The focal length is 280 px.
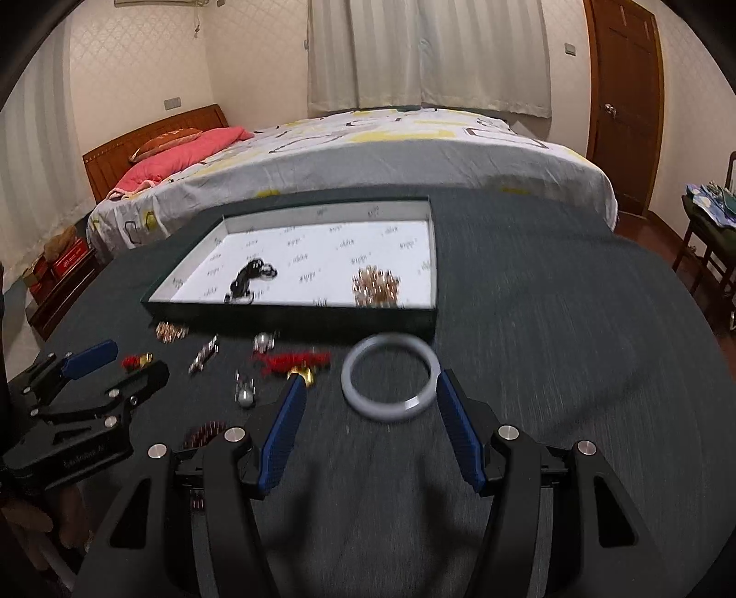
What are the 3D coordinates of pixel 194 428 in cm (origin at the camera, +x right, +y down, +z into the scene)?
(-13.6, 9.3, 17.1)

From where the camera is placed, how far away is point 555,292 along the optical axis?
235 millimetres

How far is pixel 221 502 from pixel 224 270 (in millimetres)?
336

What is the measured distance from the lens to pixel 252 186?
2.051 ft

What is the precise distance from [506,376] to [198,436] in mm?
224

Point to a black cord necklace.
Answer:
(249, 278)

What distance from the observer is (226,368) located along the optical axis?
21.5 centimetres

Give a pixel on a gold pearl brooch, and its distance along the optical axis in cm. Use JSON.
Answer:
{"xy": [375, 285], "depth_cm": 24.5}

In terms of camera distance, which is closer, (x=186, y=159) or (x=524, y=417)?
(x=524, y=417)

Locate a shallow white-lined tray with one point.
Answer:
[432,257]

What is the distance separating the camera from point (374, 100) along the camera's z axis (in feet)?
4.869

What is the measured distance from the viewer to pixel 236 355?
22.4cm

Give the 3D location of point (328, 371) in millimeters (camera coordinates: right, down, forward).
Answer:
(-32, 47, 203)

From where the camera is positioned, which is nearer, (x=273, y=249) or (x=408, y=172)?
(x=273, y=249)

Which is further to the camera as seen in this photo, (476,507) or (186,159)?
(186,159)

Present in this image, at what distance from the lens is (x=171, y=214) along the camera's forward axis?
71.1 centimetres

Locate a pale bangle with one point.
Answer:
(391, 382)

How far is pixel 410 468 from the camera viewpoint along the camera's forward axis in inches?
5.70

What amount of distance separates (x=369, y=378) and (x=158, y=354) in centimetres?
22.5

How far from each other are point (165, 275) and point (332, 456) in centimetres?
30.6

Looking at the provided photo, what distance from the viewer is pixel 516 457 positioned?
2.48 inches
